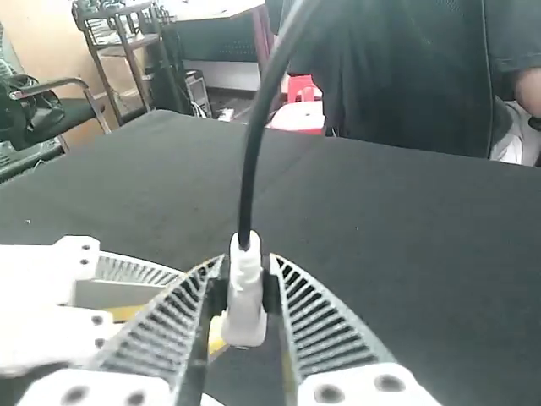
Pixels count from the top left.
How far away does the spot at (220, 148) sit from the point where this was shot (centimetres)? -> 50.2 cm
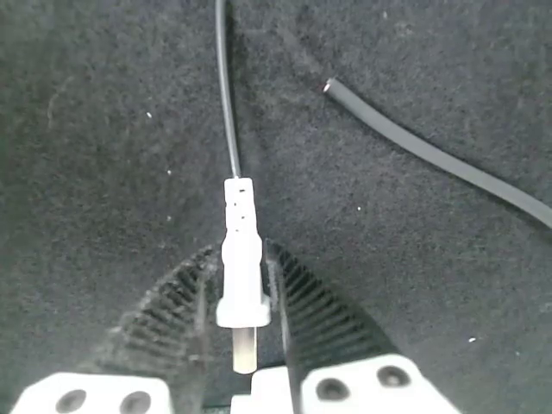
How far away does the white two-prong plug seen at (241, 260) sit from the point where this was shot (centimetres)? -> 11.8 cm
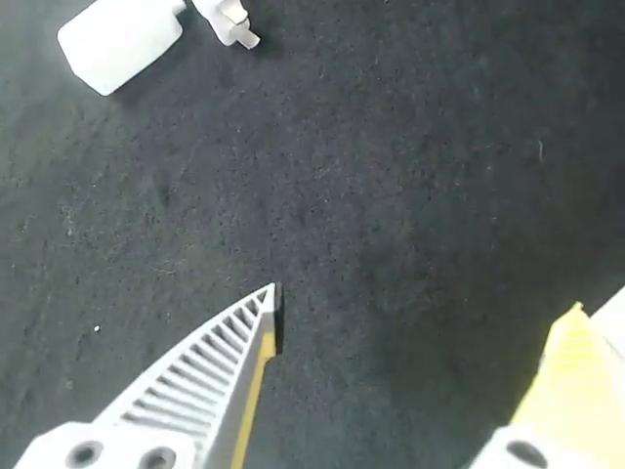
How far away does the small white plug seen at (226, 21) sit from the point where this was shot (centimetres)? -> 18.8 cm
